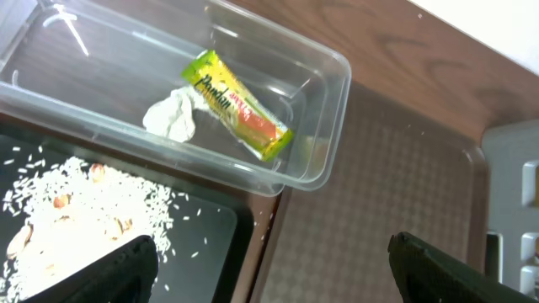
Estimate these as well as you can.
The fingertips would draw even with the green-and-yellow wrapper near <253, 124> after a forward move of 0.22 metres.
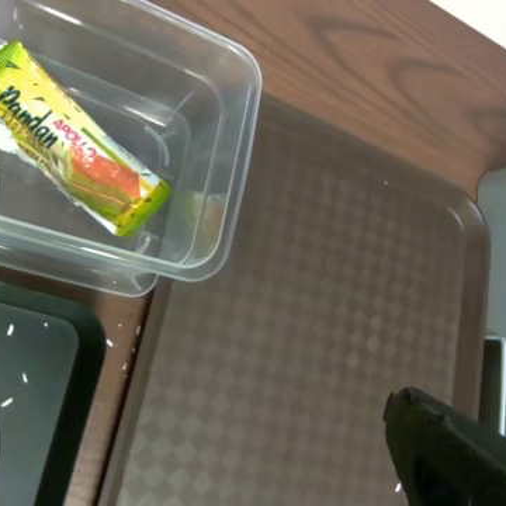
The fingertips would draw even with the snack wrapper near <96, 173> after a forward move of 0.22 metres.
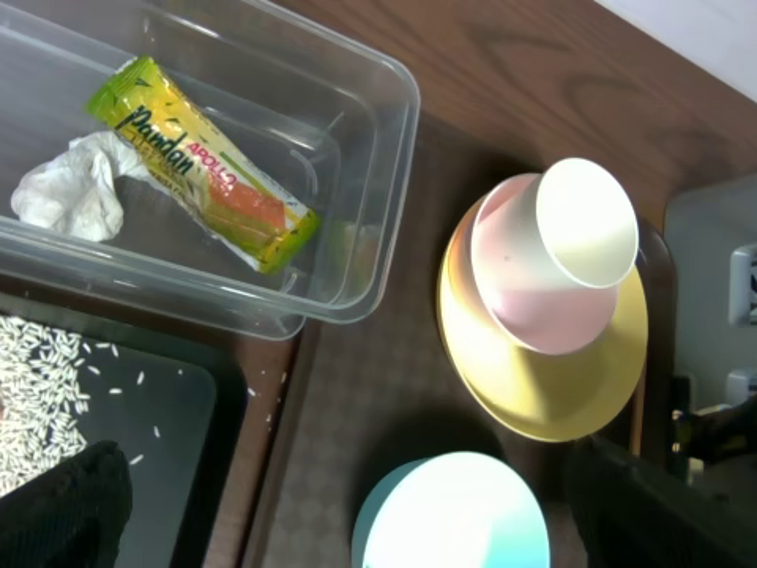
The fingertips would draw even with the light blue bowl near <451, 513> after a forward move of 0.15 metres.
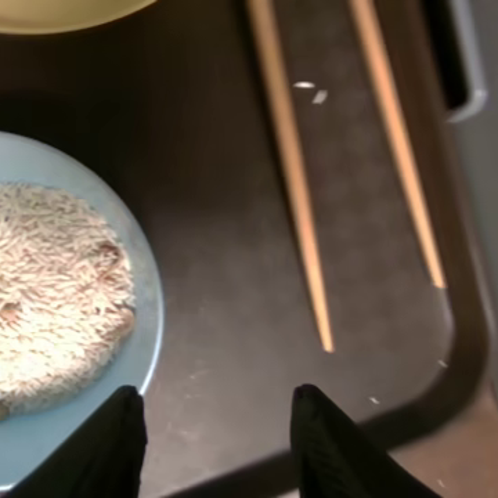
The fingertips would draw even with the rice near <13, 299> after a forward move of 0.08 metres.
